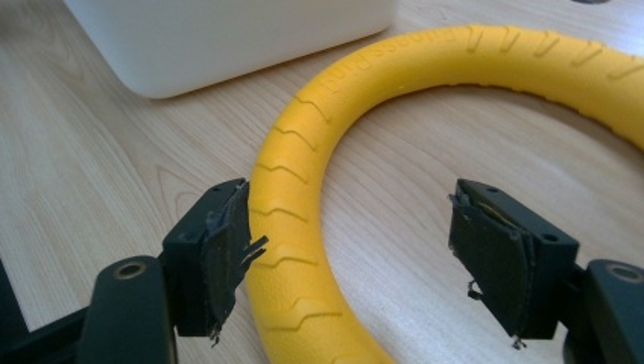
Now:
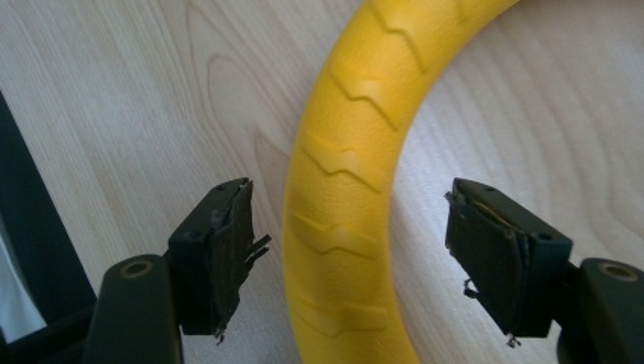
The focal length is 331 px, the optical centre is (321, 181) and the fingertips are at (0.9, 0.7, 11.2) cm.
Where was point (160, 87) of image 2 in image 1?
[139, 223]
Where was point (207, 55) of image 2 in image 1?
[174, 194]
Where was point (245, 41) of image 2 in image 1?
[201, 180]
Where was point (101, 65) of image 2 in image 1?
[92, 221]
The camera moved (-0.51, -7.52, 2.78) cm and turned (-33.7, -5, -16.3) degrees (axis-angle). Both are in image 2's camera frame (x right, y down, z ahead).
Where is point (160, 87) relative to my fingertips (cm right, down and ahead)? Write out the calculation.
Same point in image 1: (139, 223)
Lens distortion: small
With the camera's turn undone = (139, 223) rotated by (33.7, 5, 16.3) degrees = (176, -37)
Shift in y = -37 - 87 = -124 px
Pixels from centre = -37 - 181 = -218 px
Depth = (focal length * move down - pixels from centre * move ahead) / shift = (331 * (-7.52) - (-218) * 2.78) / (-124) = (-2489.12 - (-606.04)) / (-124) = -1883.08 / (-124) = 15.2 cm
Right of the camera = (x - centre x) * depth / focal length = (160 - 321) * 15.2 / 331 = -7.4 cm
Down from the camera = (y - centre y) * depth / focal length = (87 - 181) * 15.2 / 331 = -4.3 cm
Offset = (right, down, depth) - fingertips = (-7.4, -4.3, 15.2) - (0.9, 0.7, 11.2) = (-8.3, -5.0, 4.0) cm
Is that point where the fingertips would close? no
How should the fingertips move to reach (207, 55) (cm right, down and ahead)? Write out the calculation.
Same point in image 1: (174, 194)
Lens distortion: small
With the camera's turn undone = (174, 194) rotated by (33.7, 5, 16.3) degrees = (215, -65)
Shift in y = -65 - 55 = -120 px
Pixels from centre = -65 - 181 = -246 px
Depth = (focal length * move down - pixels from centre * move ahead) / shift = (331 * (-7.52) - (-246) * 2.78) / (-120) = (-2489.12 - (-683.88)) / (-120) = -1805.24 / (-120) = 15.0 cm
Right of the camera = (x - centre x) * depth / focal length = (207 - 321) * 15.0 / 331 = -5.2 cm
Down from the camera = (y - centre y) * depth / focal length = (55 - 181) * 15.0 / 331 = -5.7 cm
Offset = (right, down, depth) - fingertips = (-5.2, -5.7, 15.0) - (0.9, 0.7, 11.2) = (-6.1, -6.4, 3.8) cm
Is that point where the fingertips would close? no
